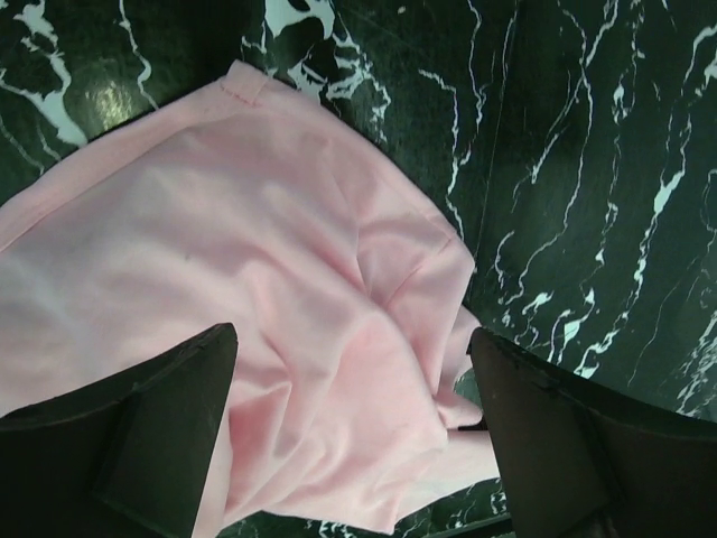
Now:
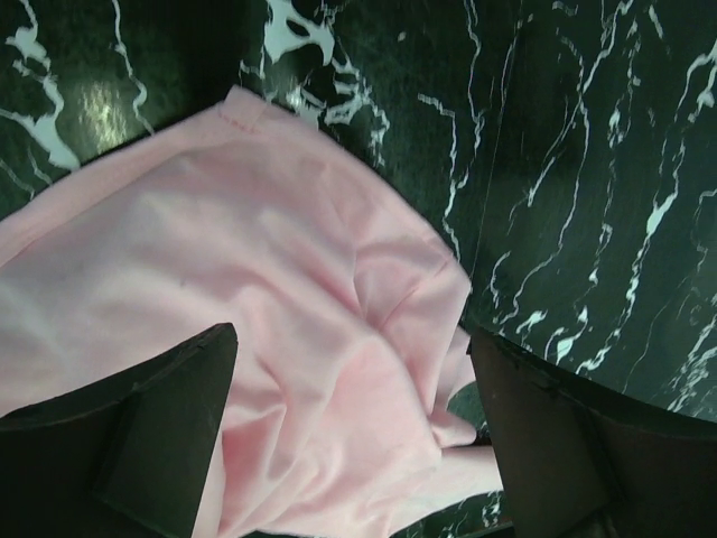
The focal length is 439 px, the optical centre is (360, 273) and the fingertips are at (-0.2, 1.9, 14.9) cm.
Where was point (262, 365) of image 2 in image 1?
[267, 342]
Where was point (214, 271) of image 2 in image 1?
[218, 245]
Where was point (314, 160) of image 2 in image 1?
[316, 136]
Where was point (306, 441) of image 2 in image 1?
[312, 419]
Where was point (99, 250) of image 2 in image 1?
[106, 223]
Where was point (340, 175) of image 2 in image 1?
[342, 150]
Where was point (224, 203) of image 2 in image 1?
[228, 177]
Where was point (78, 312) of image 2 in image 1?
[87, 283]
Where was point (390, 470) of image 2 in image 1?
[396, 450]
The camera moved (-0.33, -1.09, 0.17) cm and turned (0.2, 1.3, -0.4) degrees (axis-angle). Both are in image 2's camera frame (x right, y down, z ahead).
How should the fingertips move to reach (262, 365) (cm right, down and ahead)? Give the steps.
Same point in image 1: (267, 342)
Lens distortion: small
Corrected for the turn = (267, 342) rotated by (-0.2, -1.3, 0.4) degrees = (256, 343)
Parallax in y = 343 - 365 = -22 px
Pixels from centre = 343 - 273 = 70 px
Depth = (focal length * move down - pixels from centre * move ahead) / parallax = (439 * (-1.09) - 70 * 0.17) / (-22) = (-478.51 - 11.9) / (-22) = -490.41 / (-22) = 22.3 cm
Right of the camera = (x - centre x) * depth / focal length = (262 - 360) * 22.3 / 439 = -5.0 cm
Down from the camera = (y - centre y) * depth / focal length = (365 - 273) * 22.3 / 439 = 4.7 cm
Offset = (right, down, depth) - fingertips = (-5.0, 4.7, 22.3) - (-0.2, 1.9, 14.9) = (-4.8, 2.8, 7.4) cm
Between the fingers? no
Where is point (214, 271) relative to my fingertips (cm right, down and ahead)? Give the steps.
Same point in image 1: (218, 245)
Lens distortion: small
Corrected for the turn = (218, 245) rotated by (-0.2, -1.3, 0.4) degrees = (207, 245)
Parallax in y = 245 - 271 = -26 px
Pixels from centre = 245 - 273 = -28 px
Depth = (focal length * move down - pixels from centre * move ahead) / parallax = (439 * (-1.09) - (-28) * 0.17) / (-26) = (-478.51 - (-4.76)) / (-26) = -473.75 / (-26) = 18.2 cm
Right of the camera = (x - centre x) * depth / focal length = (214 - 360) * 18.2 / 439 = -6.1 cm
Down from the camera = (y - centre y) * depth / focal length = (271 - 273) * 18.2 / 439 = -0.1 cm
Offset = (right, down, depth) - fingertips = (-6.1, -0.1, 18.2) - (-0.2, 1.9, 14.9) = (-5.9, -2.0, 3.3) cm
Between the fingers? no
